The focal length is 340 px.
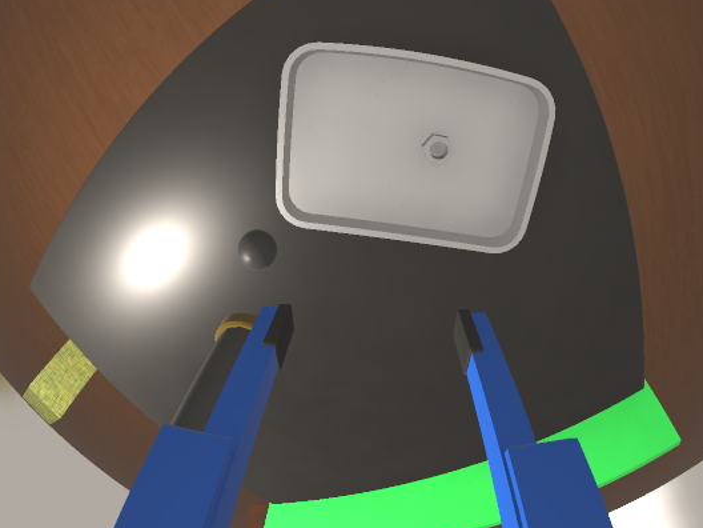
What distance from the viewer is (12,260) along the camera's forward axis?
4.529 ft

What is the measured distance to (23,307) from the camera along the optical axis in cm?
156.3

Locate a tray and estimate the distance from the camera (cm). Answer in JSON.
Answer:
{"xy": [381, 136], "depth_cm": 30.3}

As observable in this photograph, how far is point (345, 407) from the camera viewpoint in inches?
19.40

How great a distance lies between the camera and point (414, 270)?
0.369 metres

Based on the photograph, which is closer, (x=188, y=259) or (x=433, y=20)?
(x=433, y=20)

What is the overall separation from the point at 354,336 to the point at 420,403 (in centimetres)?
15.9

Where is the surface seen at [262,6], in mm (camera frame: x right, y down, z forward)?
(-87, -241, 253)

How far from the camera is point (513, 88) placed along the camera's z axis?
0.869 feet

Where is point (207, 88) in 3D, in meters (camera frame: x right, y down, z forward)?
(-0.148, -0.175, 0.296)

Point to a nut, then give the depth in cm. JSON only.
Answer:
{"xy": [445, 155], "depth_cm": 29.5}

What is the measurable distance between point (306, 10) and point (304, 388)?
473 mm

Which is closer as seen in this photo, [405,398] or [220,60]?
[220,60]

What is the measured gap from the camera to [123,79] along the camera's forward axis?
0.900 metres

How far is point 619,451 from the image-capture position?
389 mm

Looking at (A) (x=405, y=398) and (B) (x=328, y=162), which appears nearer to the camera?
(B) (x=328, y=162)

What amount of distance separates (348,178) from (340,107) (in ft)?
0.226

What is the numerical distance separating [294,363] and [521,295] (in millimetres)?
308

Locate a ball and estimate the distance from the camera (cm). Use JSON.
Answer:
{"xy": [257, 250], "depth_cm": 33.2}

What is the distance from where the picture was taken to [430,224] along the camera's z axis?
1.114 ft
